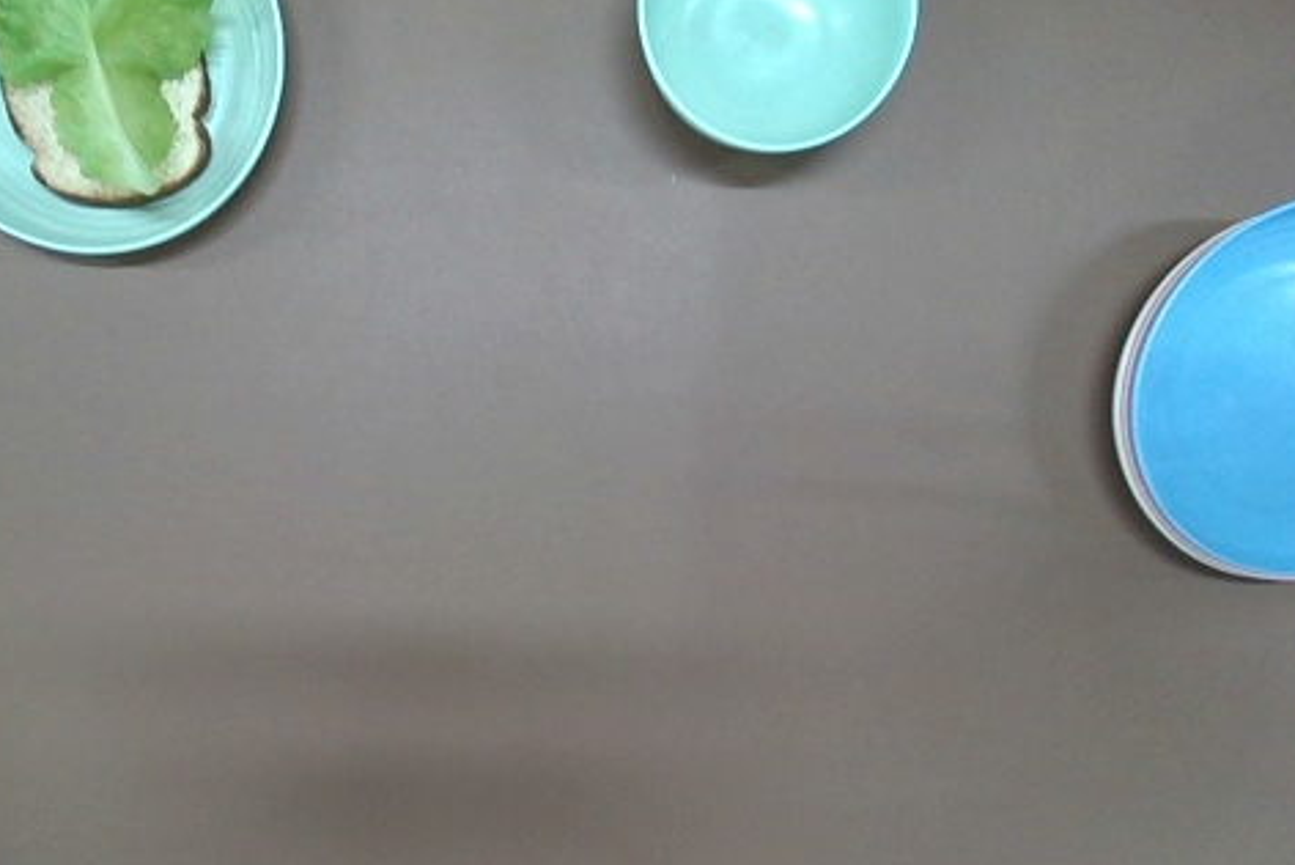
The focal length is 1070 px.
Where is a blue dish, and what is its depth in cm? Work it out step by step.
Pixel: (1249, 374)
Edge pixels: (1246, 223), (1246, 575)
Size in pixels = 575 − 223 = 352 px
Physical size ≈ 18.4 cm
Depth = focal length × physical size ÷ size in pixels = 1070 × 18.4 ÷ 352 = 55.9 cm
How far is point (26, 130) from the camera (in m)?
0.54
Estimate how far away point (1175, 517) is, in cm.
56.3
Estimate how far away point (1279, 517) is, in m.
0.57
